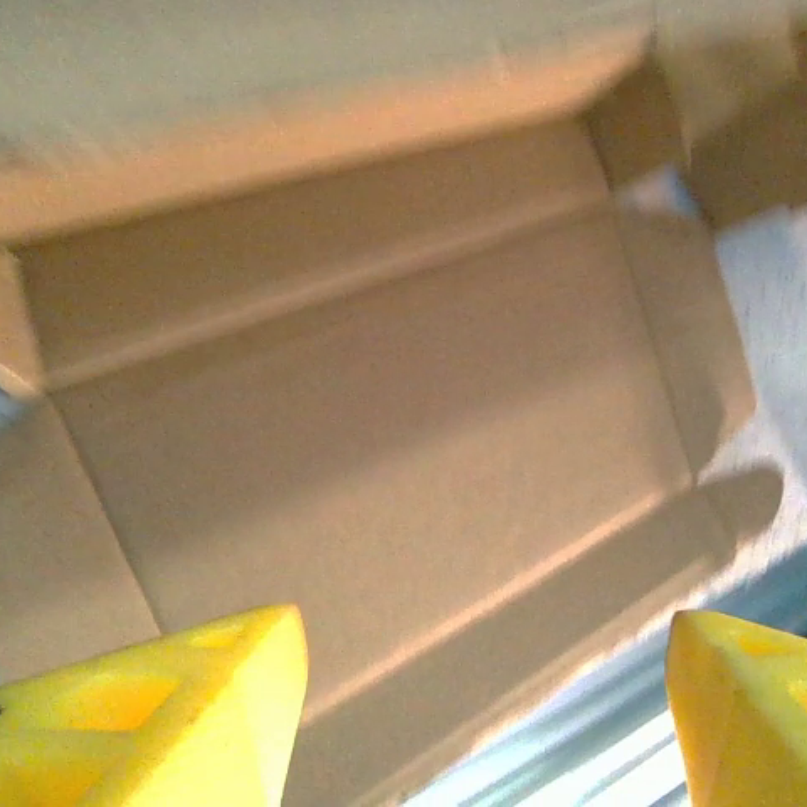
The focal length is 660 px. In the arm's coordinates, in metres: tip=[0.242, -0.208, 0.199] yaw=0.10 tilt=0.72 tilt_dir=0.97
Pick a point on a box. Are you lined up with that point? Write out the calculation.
Box: at (362, 360)
Spot straight below the gripper: (256, 511)
Gap right in the image ≈ 0.042 m
Gap up in the image ≈ 0.061 m
Image right, in the arm's axes = (cos(yaw), sin(yaw)) = (cos(0.10), sin(0.10)) = (0.995, 0.100)
Image up, in the arm's axes = (-sin(yaw), cos(yaw)) = (-0.100, 0.995)
Move = gap right × image right + gap up × image up = 0.042 × (0.995, 0.100) + 0.061 × (-0.100, 0.995) = (0.036, 0.065) m
Target = tip + move = (0.242, -0.208) + (0.036, 0.065) = (0.278, -0.143) m
Length of the move = √(0.036² + 0.065²) = 0.074 m
Lined up (within 0.02 m)? 0.074 ≥ 0.02, so no
